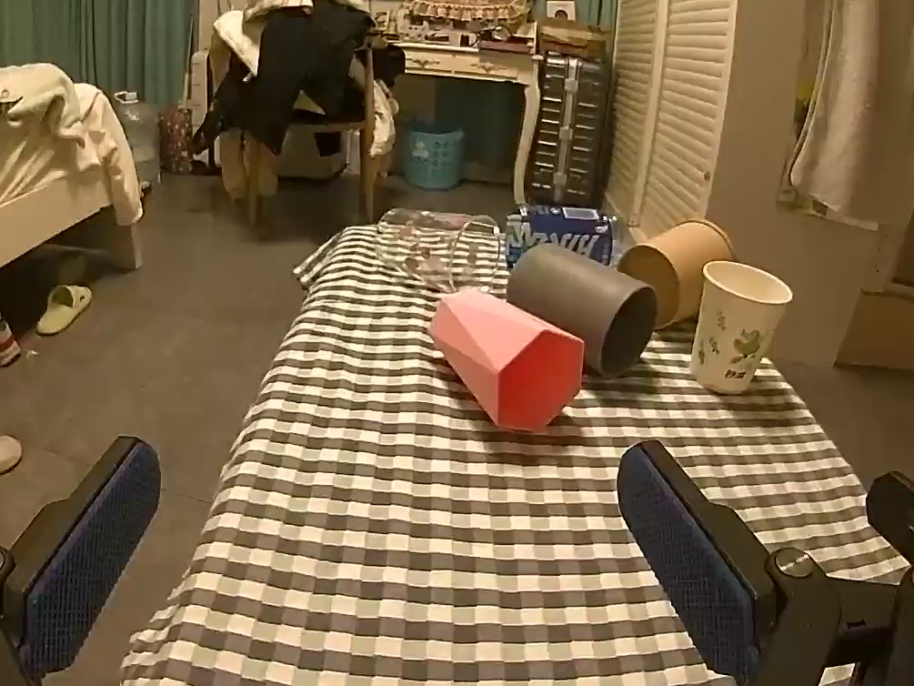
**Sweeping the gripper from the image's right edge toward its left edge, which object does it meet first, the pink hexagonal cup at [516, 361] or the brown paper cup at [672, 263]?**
The brown paper cup.

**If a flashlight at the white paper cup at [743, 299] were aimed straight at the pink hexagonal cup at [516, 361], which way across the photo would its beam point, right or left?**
Left.

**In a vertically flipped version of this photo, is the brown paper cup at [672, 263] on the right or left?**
Right.

